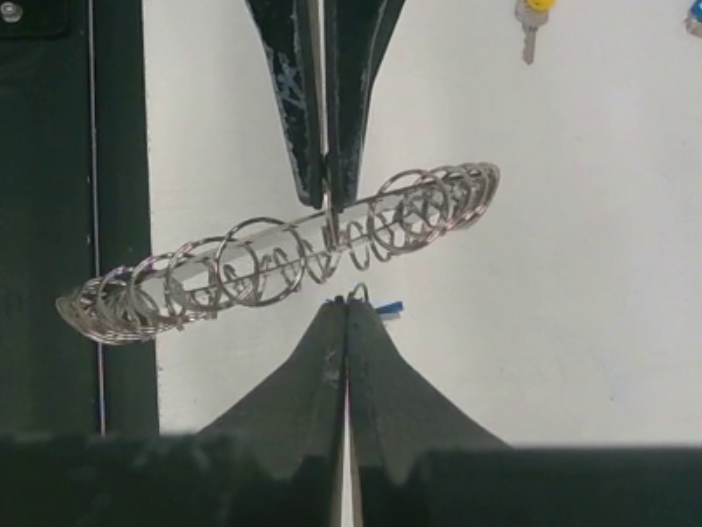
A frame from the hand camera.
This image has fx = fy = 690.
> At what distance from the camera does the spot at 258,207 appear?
About 457 millimetres.
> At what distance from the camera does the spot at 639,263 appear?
About 484 millimetres.
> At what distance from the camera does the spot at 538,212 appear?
About 481 millimetres.
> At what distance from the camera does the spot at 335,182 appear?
About 151 millimetres.
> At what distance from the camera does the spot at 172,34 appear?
About 470 millimetres.
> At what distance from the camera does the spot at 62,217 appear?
About 438 millimetres.
